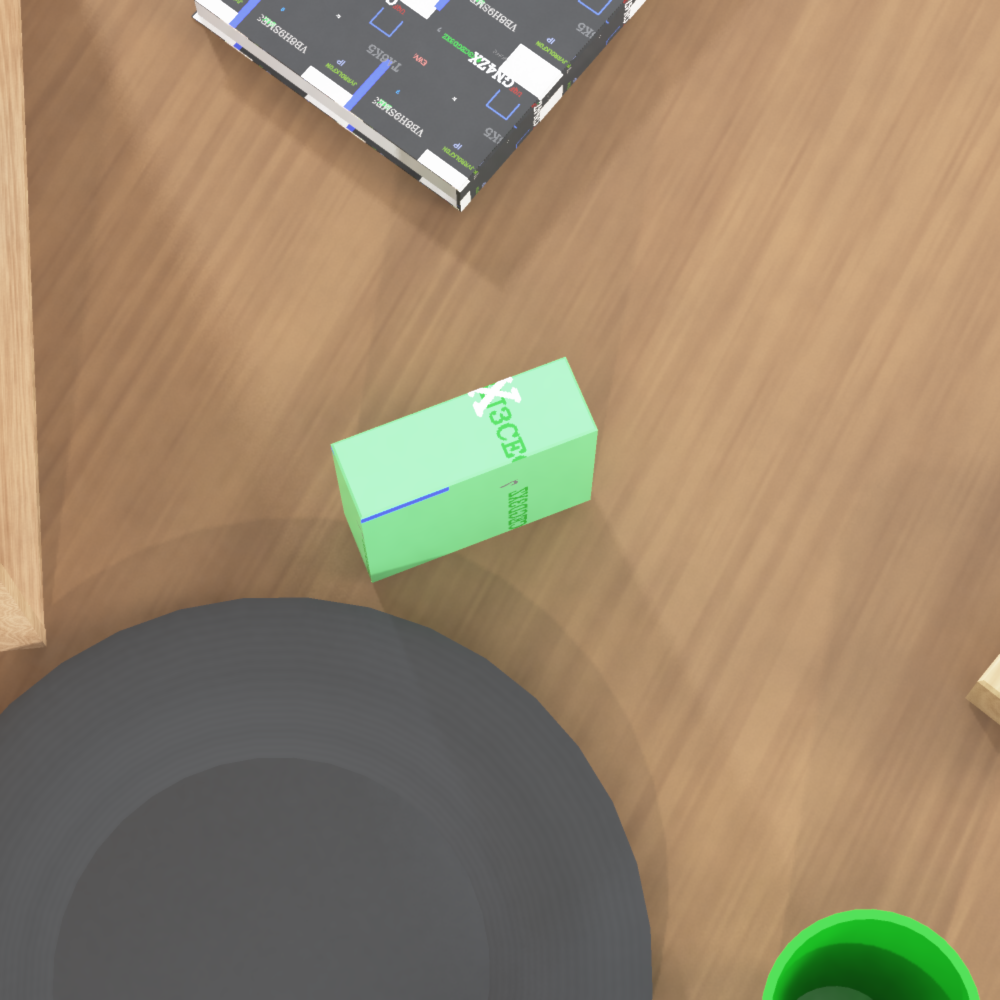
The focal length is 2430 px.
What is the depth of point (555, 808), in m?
0.826
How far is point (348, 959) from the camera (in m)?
0.819
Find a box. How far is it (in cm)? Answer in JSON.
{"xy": [467, 469], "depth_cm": 80.0}
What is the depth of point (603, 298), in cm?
90.0
